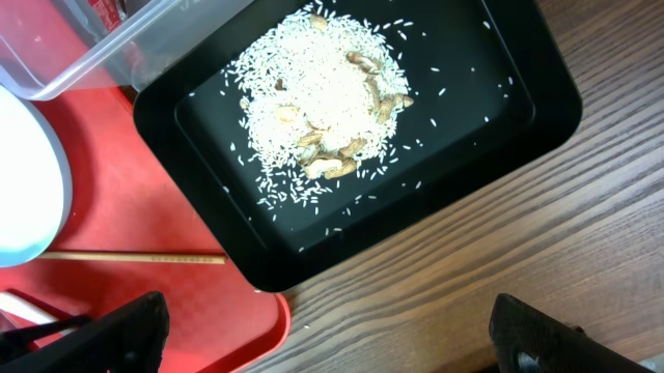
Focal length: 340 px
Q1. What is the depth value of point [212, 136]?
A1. 0.282m

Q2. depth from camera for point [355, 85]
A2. 0.255m

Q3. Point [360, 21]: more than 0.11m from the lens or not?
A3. Yes

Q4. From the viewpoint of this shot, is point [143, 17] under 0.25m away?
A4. Yes

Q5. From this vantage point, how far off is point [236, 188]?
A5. 0.293m

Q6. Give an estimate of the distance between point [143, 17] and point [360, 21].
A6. 0.145m

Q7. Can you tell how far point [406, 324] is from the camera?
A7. 0.314m

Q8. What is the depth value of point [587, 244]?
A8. 0.276m

